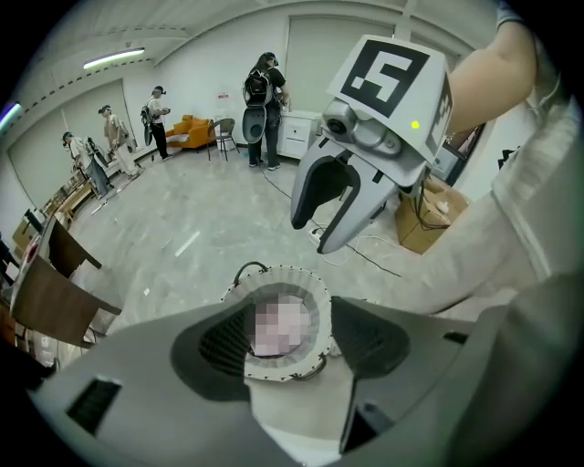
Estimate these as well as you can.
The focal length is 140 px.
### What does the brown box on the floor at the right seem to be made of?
Cardboard

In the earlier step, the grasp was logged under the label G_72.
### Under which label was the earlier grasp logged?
G_72

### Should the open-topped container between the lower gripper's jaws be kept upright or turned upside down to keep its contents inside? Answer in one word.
Upright

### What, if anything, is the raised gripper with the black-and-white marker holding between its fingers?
Nothing, it's empty

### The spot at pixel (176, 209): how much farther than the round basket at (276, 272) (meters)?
0.73

